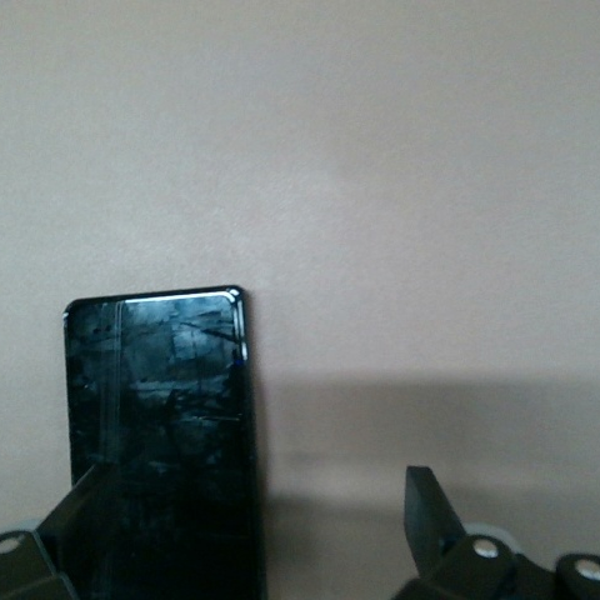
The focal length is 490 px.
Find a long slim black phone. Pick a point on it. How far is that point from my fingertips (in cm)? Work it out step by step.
Where the fingertips would meet: pixel (267, 478), depth ≈ 16.4 cm
Long slim black phone: pixel (161, 406), depth ≈ 18.6 cm
Ahead = object depth − fingertip depth = 18.6 − 16.4 = 2.2 cm
Right of the fingertips ≈ -4.2 cm
Down from the fingertips ≈ -1.9 cm
Distance = √(ahead² + right² + down²) = √(2.2² + (-4.2)² + (-1.9)²) = 5.1 cm
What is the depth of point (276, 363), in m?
0.196
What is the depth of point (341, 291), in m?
0.196
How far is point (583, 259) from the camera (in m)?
0.189
